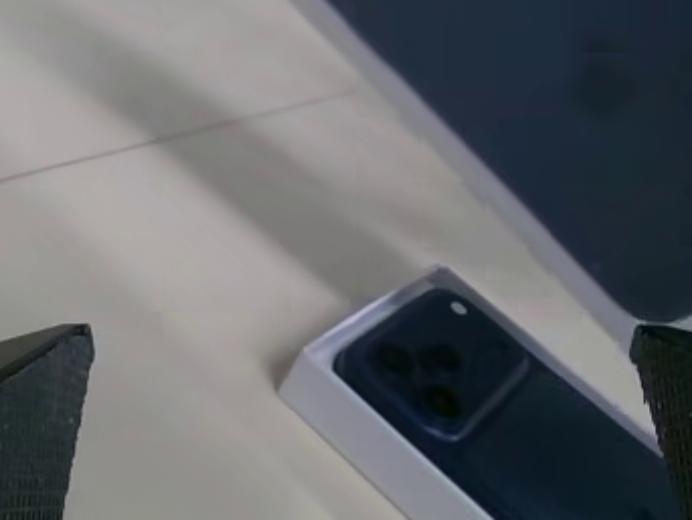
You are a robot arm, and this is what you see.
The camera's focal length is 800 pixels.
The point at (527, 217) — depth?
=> 190 millimeters
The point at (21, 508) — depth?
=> 75 millimeters
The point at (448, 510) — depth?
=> 201 millimeters
